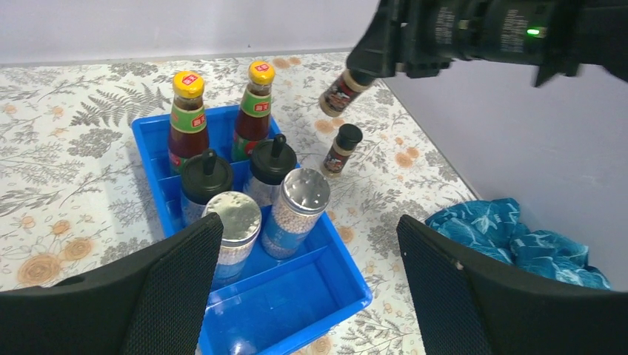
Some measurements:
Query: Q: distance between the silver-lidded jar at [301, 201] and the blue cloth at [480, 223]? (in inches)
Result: ~16.8 in
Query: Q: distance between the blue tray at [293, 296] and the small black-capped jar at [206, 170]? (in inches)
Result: ~8.2 in
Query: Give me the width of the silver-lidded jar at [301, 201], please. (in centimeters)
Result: ~5.5 cm
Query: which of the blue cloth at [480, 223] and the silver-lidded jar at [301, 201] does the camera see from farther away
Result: the blue cloth
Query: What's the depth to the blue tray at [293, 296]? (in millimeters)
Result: ~440 mm
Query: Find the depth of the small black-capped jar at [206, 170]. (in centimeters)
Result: ~36.8 cm
